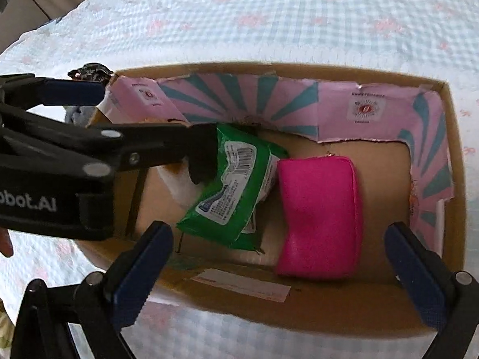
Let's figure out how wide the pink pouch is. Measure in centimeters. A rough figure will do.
Around 6 cm, I'd say.

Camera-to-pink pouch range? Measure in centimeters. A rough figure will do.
It's 17 cm away.

